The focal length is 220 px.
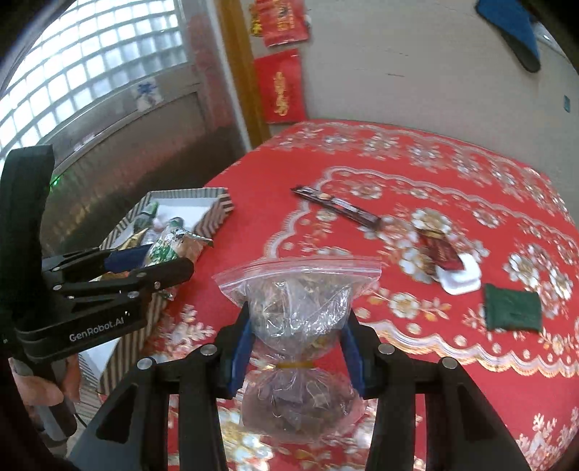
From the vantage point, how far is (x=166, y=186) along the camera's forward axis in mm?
542

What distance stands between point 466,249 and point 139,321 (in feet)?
1.069

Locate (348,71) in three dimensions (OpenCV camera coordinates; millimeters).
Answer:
(153, -514, 477)

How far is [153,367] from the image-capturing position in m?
0.062

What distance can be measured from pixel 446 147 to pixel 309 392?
22.91 inches

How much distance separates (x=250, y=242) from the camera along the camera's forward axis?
0.283m

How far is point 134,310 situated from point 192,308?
14.5 centimetres

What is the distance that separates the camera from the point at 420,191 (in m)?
0.306

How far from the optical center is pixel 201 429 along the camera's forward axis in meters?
0.041

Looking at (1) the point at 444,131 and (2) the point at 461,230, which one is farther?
(1) the point at 444,131

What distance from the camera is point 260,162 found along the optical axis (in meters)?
0.450

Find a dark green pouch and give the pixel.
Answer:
(511, 308)

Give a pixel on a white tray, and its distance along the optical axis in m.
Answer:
(457, 275), 0.182 m

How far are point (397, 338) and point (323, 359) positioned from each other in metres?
0.068

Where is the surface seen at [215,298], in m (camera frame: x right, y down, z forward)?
(-0.089, 0.054, 0.234)

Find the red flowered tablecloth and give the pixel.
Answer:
(415,163)

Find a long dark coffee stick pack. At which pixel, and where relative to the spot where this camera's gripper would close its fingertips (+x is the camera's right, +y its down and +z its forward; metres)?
(340, 206), offset (0.059, -0.093, 0.159)

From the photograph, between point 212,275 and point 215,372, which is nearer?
point 215,372

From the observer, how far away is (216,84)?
54.1 centimetres

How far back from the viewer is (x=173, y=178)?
0.555 meters

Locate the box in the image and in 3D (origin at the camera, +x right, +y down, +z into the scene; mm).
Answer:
(214,214), at (-114, -49, 296)

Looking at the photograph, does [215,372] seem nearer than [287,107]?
Yes
